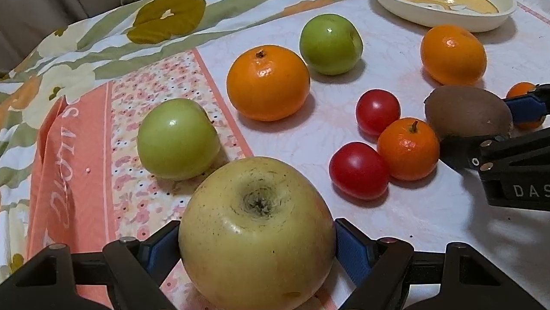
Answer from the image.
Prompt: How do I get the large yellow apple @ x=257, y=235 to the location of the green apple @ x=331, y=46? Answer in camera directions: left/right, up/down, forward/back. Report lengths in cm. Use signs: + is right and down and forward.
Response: (+5.8, -11.3, +12.9)

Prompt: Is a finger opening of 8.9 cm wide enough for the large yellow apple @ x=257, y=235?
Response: Yes

